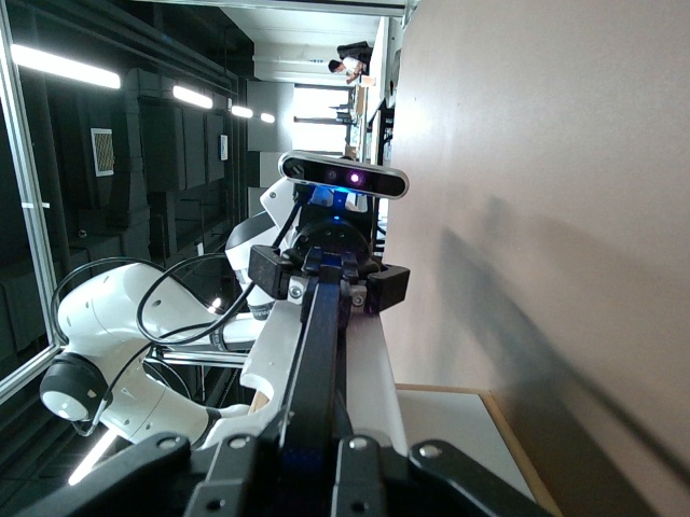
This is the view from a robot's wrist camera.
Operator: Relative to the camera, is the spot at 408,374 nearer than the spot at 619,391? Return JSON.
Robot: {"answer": false}
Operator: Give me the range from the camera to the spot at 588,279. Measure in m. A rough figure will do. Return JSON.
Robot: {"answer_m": 0.24}
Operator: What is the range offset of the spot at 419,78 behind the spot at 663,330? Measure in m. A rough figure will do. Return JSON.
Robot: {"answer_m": 0.70}
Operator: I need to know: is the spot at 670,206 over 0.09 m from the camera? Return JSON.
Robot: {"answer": true}
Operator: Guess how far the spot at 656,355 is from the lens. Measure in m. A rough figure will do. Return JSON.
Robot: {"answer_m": 0.18}
